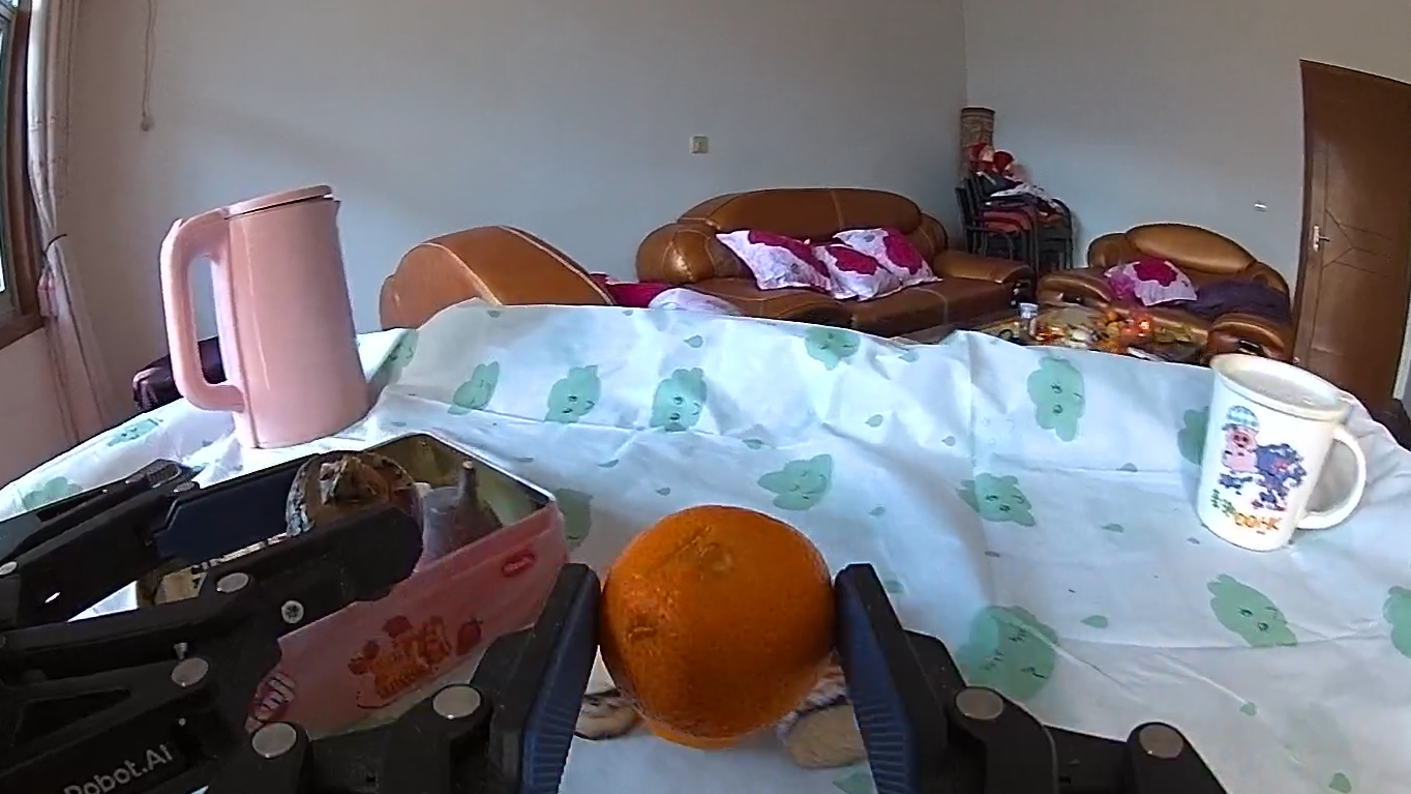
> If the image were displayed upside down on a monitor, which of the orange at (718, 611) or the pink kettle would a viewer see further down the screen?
The pink kettle.
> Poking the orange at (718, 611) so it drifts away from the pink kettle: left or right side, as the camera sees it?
Left.
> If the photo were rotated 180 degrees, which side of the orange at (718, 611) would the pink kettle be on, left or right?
Right.
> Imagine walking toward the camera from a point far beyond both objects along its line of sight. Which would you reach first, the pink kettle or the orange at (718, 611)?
The pink kettle.
